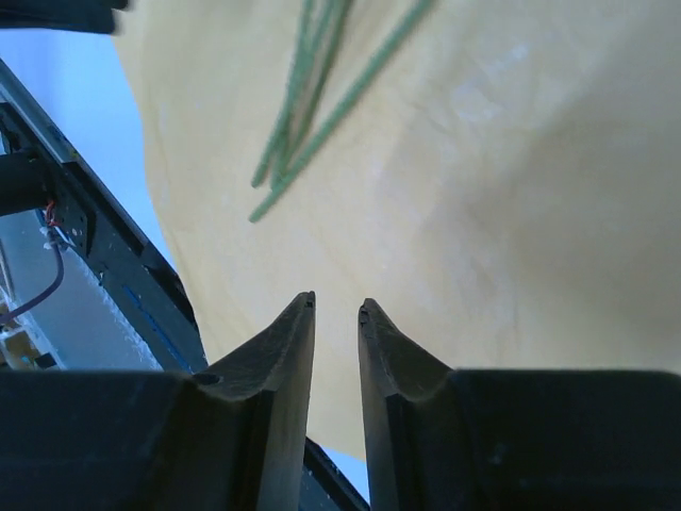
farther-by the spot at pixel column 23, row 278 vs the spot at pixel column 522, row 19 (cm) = 57
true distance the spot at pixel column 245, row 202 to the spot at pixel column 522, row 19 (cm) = 18
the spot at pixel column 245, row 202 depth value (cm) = 27
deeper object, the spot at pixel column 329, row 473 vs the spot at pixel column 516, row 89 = spot at pixel column 329, row 473
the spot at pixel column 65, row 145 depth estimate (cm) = 44
